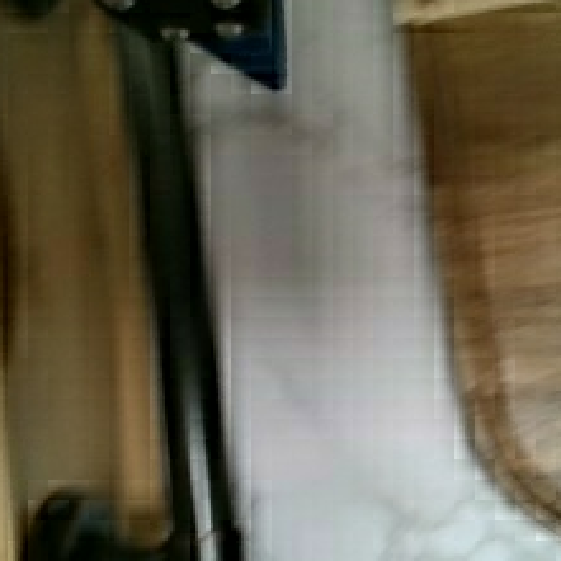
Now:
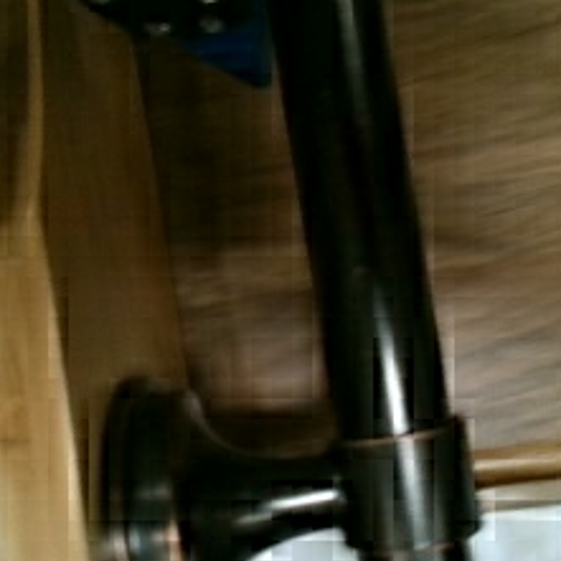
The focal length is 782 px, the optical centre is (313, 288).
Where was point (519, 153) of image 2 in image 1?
out of view
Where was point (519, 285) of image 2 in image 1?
out of view
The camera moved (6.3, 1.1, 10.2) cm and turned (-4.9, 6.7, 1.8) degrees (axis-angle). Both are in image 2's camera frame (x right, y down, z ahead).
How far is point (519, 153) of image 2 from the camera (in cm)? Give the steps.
In image 1: out of view, so can't triangulate
Estimated depth ≈ 21.2 cm
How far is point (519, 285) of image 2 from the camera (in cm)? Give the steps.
In image 1: out of view, so can't triangulate
Estimated depth ≈ 21.0 cm
